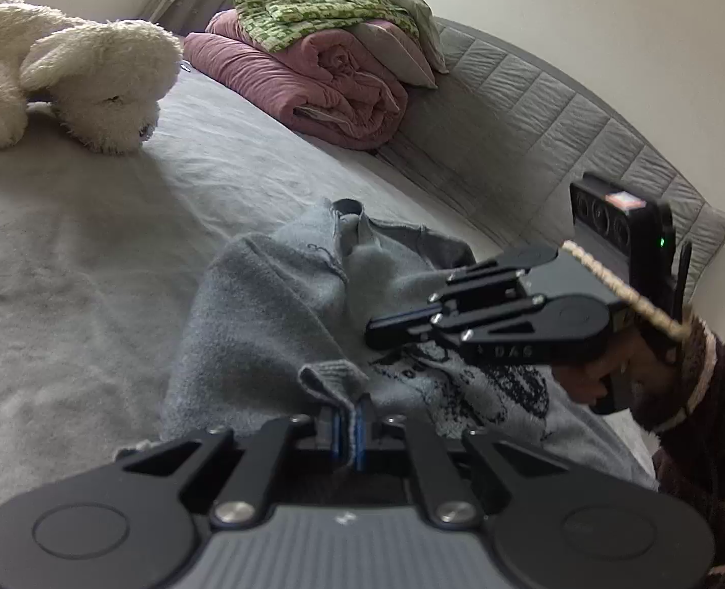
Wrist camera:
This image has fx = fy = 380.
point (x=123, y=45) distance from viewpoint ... 19.4 cm
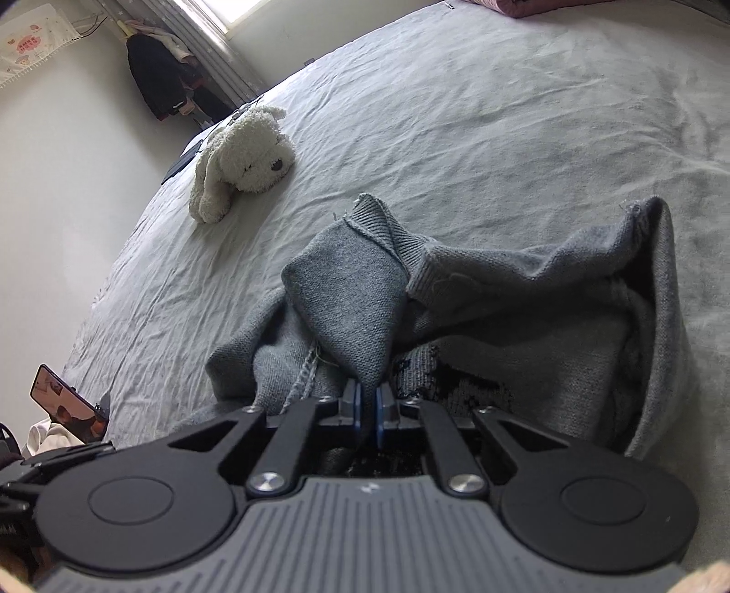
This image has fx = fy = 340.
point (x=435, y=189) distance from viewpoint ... 29.1 cm
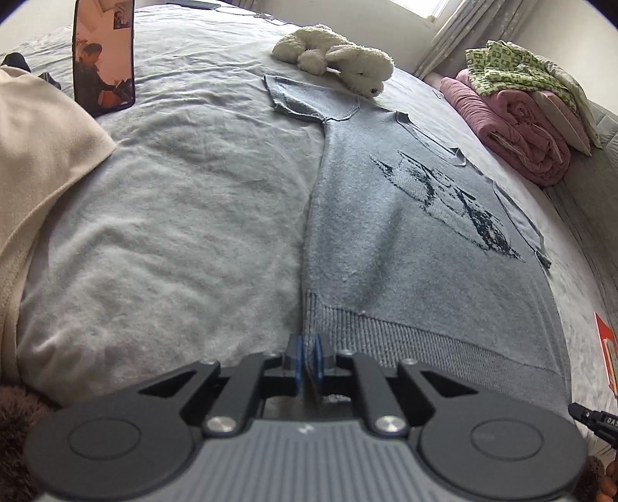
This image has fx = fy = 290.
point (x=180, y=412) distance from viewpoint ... 6.0 cm
